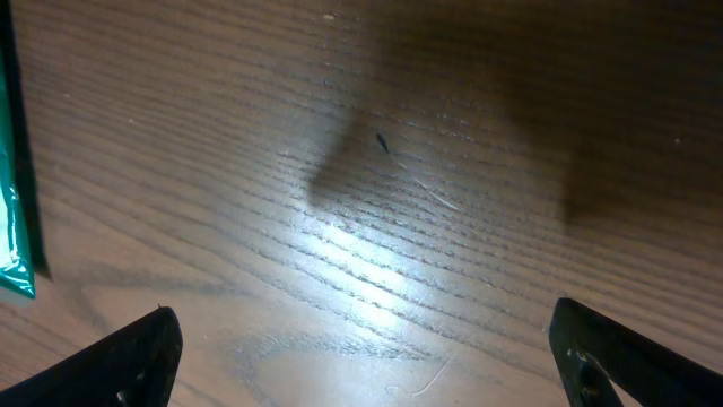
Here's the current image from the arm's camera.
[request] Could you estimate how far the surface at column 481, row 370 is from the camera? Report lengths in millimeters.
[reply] 141 mm
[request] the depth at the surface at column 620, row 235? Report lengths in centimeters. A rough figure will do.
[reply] 11 cm
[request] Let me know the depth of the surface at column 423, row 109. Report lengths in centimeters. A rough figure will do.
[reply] 12 cm
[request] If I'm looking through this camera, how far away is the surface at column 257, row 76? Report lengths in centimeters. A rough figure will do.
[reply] 13 cm
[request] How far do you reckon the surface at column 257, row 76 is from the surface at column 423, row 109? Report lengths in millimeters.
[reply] 58 mm
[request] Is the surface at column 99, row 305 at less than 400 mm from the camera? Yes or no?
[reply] Yes
